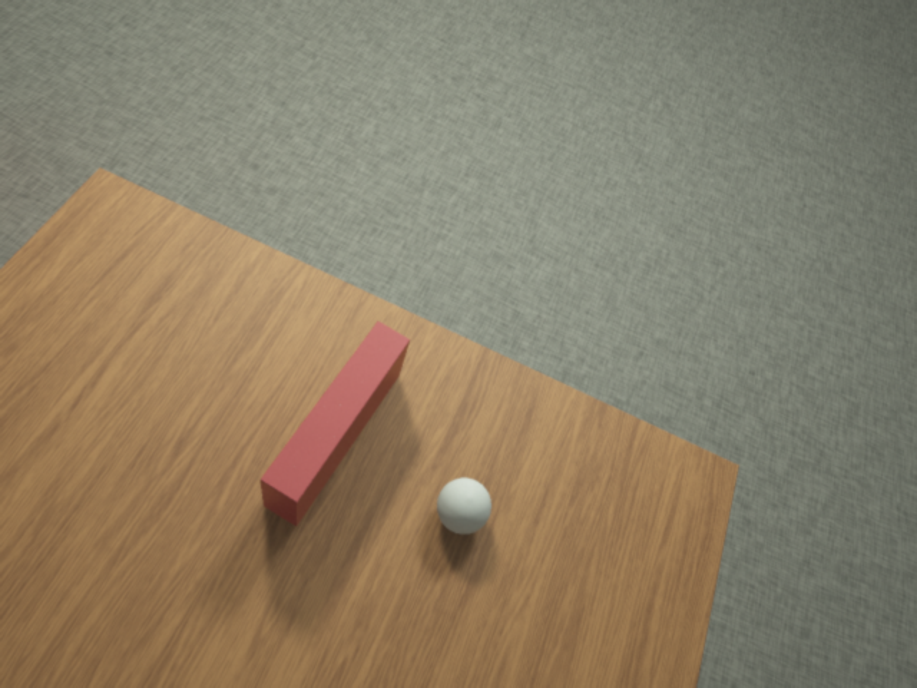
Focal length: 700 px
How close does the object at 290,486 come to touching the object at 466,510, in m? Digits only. 0.137
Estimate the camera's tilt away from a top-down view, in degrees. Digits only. 31
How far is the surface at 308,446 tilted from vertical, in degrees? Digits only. 90
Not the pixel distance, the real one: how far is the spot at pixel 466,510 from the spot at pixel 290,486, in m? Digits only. 0.222
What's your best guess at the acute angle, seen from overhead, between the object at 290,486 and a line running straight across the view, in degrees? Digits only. 61
